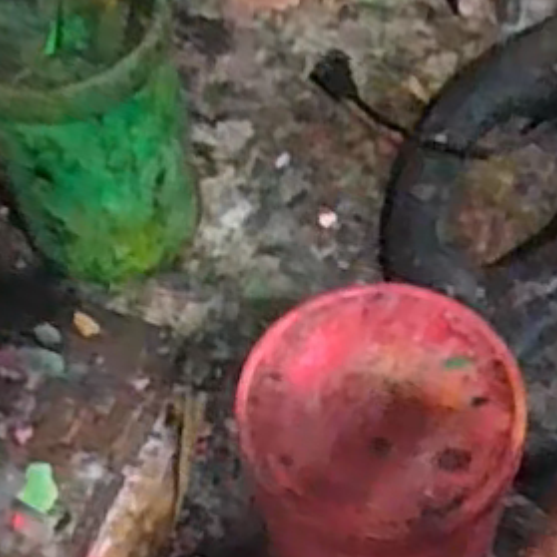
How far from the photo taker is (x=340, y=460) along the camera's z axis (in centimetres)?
51.6

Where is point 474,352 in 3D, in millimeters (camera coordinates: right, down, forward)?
(93, 35, 537)

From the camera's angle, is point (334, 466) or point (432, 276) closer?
point (334, 466)

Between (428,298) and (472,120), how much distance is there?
1.064 feet

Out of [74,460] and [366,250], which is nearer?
[74,460]

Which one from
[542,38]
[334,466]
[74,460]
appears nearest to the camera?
[334,466]

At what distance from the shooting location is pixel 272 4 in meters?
0.959

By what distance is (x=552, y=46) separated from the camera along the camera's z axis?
0.877 meters

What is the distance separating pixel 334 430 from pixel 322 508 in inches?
1.56

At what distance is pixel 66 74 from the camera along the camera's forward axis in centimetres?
68.3

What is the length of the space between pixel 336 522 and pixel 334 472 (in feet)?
0.083

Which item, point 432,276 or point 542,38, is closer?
point 432,276

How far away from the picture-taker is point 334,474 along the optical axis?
0.512m

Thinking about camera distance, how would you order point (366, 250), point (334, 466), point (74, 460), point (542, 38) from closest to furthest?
point (334, 466) < point (74, 460) < point (366, 250) < point (542, 38)

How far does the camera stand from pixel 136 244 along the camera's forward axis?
0.781m

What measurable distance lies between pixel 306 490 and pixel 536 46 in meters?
0.491

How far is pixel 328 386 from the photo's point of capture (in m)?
0.537

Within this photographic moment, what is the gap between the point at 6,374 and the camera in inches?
29.18

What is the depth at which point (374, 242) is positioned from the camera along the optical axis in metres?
0.802

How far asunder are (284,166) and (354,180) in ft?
0.182

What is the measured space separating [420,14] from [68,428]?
0.455m

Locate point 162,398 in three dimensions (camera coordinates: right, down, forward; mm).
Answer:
(-75, 78, 736)

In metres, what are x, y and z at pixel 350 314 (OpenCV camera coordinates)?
(0.035, 0.018, 0.555)
